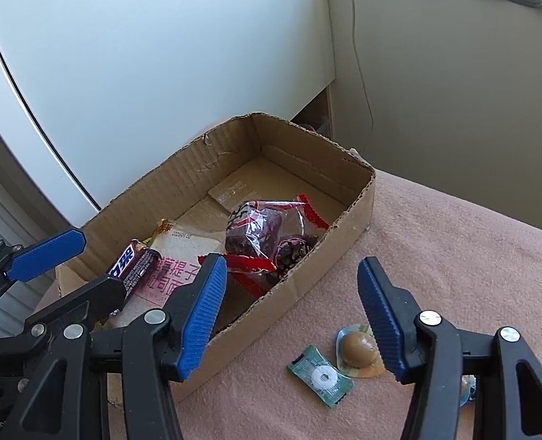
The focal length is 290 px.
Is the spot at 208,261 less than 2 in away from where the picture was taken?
No.
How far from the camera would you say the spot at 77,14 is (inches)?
Approx. 7.6 in.
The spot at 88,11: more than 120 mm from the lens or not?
Yes.
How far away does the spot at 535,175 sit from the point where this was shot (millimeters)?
Approx. 461 mm.
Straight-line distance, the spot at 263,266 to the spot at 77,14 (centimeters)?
Approx. 31.0 cm.
